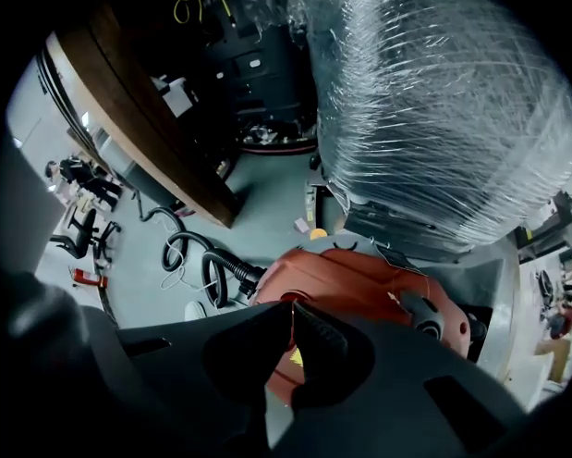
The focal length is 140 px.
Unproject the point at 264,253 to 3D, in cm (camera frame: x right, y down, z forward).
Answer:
(-9.7, 11.0, 62.9)

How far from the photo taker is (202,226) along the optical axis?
0.787 metres

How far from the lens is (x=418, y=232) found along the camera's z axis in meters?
0.291

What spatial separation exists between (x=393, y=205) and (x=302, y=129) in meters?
0.776

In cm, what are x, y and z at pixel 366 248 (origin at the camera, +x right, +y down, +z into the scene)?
(13.5, 3.2, 21.3)

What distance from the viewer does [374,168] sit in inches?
8.35

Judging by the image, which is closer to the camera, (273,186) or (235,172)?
(273,186)

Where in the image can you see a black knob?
(425, 313)

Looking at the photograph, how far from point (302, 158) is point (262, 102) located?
0.405 meters

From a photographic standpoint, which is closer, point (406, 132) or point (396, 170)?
point (406, 132)

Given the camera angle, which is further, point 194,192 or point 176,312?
point 176,312

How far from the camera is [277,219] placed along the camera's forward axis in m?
0.684

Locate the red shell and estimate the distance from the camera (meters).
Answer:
(364,281), 0.126 meters

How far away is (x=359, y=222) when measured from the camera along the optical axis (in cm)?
38.5

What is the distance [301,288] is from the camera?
0.460ft

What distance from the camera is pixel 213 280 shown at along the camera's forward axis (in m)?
0.594

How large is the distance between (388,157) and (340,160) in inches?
3.63

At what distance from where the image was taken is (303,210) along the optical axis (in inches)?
26.37

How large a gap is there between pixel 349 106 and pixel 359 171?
11.5 cm
